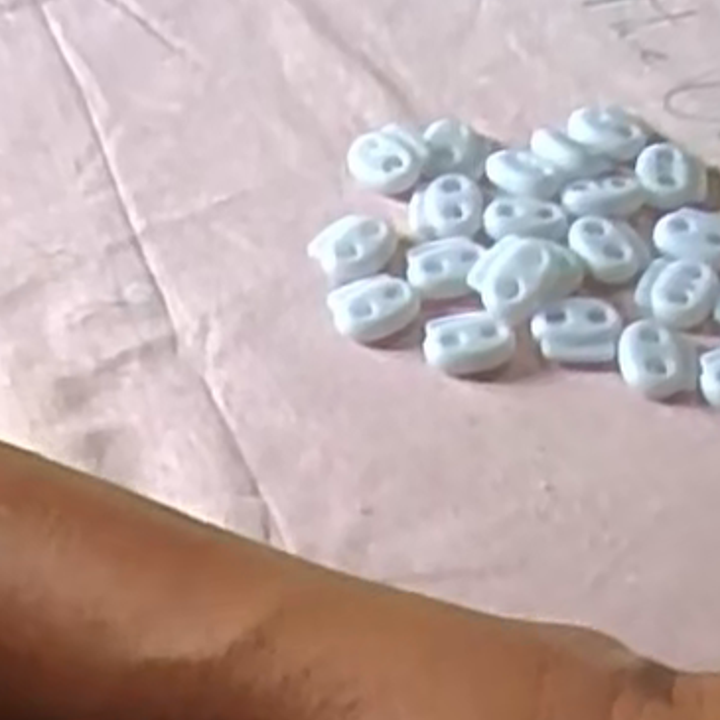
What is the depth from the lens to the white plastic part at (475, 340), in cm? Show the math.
Opposite edges: (422, 344), (517, 344)
True span across the line of sight: about 2.3 cm
Span in pixels = 517 - 422 = 95 px
Focal length: about 1440 px
Distance = focal length * true span / span in pixels = 1440 * 2.3 / 95 = 34.9 cm
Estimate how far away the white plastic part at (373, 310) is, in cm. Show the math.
Opposite edges: (326, 303), (419, 303)
True span across the line of sight: about 2.3 cm
Span in pixels = 419 - 326 = 93 px
Distance = focal length * true span / span in pixels = 1440 * 2.3 / 93 = 35.6 cm
